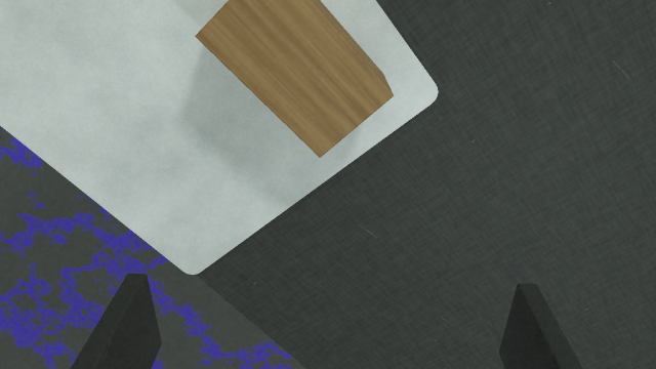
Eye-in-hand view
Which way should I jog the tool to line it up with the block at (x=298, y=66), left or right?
left
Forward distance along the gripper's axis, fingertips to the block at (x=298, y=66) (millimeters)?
142 mm
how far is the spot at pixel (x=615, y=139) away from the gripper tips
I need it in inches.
10.9 in
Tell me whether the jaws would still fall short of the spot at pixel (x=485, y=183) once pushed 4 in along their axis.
yes
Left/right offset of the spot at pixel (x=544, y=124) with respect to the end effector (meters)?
0.139 m right
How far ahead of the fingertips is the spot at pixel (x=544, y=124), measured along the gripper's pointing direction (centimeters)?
19.7 cm
